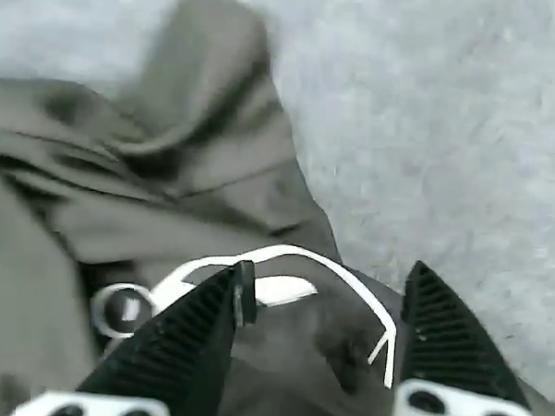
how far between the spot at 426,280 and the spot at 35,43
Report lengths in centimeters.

16.8

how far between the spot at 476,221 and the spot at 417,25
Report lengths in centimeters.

9.5

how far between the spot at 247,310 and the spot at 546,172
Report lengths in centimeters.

17.3

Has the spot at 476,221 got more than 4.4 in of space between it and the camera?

yep

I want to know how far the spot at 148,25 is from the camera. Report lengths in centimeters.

17.2

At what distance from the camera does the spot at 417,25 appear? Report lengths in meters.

0.185

